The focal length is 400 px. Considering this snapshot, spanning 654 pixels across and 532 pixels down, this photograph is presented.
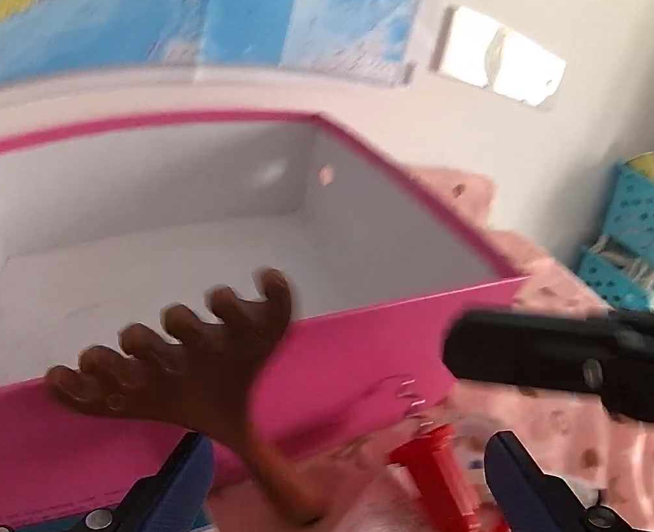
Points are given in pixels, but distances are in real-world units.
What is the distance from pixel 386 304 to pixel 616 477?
248 millimetres

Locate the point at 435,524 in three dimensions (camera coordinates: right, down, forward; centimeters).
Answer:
(5.2, 12.3, 15.8)

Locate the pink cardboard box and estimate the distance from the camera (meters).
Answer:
(89,455), 0.119 meters

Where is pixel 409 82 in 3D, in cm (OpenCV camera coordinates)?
(8.6, -20.2, 39.8)

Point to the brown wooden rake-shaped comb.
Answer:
[192,372]

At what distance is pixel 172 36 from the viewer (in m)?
0.272

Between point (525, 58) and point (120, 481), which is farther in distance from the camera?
point (525, 58)

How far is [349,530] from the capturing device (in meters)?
0.151

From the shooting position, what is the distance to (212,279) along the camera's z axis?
309 mm

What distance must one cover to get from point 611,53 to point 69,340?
80.6cm

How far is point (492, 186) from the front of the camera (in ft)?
1.682

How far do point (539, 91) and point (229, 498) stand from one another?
58.9 centimetres

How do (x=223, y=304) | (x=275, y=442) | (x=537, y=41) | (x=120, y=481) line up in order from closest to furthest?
(x=223, y=304), (x=120, y=481), (x=275, y=442), (x=537, y=41)

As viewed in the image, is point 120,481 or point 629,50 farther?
point 629,50

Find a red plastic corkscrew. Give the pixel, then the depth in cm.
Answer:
(435,495), 16.1 cm

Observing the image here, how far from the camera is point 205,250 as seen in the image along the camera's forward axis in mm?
333

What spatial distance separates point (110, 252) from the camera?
0.308 metres

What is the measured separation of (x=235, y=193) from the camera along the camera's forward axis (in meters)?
0.355

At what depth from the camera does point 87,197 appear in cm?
29.1
